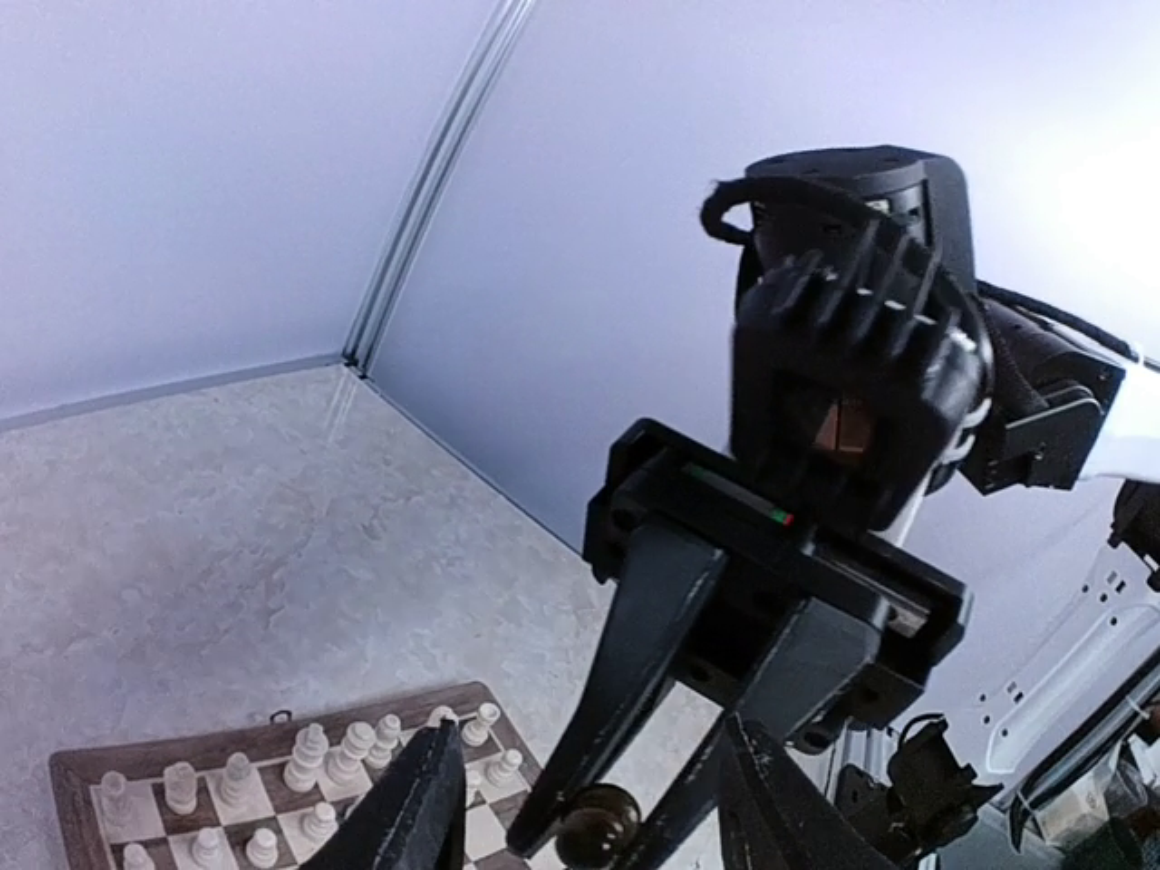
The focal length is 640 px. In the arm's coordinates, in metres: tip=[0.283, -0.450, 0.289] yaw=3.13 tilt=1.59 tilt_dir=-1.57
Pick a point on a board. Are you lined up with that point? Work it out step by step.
Board: pixel (95, 843)
Going straight down, the gripper lands at: (506, 843)
Error right in the picture ≈ -0.128 m
Error up in the picture ≈ 0.033 m
Picture right, in the arm's axes = (cos(yaw), sin(yaw)) = (cos(3.13), sin(3.13)) = (-1.000, 0.012)
Picture up, in the arm's axes = (-sin(yaw), cos(yaw)) = (-0.012, -1.000)
Move = error right * picture right + error up * picture up = -0.128 * (-1.000, 0.012) + 0.033 * (-0.012, -1.000) = (0.128, -0.035) m
Target = tip + move = (0.283, -0.450) + (0.128, -0.035) = (0.411, -0.485) m
Distance to move = sqrt(0.128^2 + (-0.035)^2) = 0.133 m
Lined up (within 0.02 m)? 0.133 >= 0.02, so no
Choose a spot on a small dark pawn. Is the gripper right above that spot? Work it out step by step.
Small dark pawn: pixel (602, 820)
Going straight down, the gripper lands at: (506, 843)
Error right in the picture ≈ 0.014 m
Error up in the picture ≈ 0.001 m
Picture right, in the arm's axes = (cos(yaw), sin(yaw)) = (cos(3.13), sin(3.13)) = (-1.000, 0.012)
Picture up, in the arm's axes = (-sin(yaw), cos(yaw)) = (-0.012, -1.000)
Move = error right * picture right + error up * picture up = 0.014 * (-1.000, 0.012) + 0.001 * (-0.012, -1.000) = (-0.014, -0.001) m
Target = tip + move = (0.283, -0.450) + (-0.014, -0.001) = (0.269, -0.451) m
Distance to move = sqrt((-0.014)^2 + (-0.001)^2) = 0.014 m
Lined up (within 0.02 m)? 0.014 < 0.02, so yes
